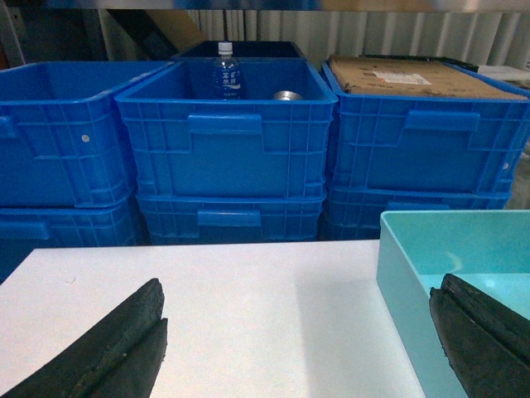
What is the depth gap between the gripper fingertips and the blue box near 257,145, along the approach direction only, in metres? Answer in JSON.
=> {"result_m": 0.396}
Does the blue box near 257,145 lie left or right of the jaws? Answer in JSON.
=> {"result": "left"}
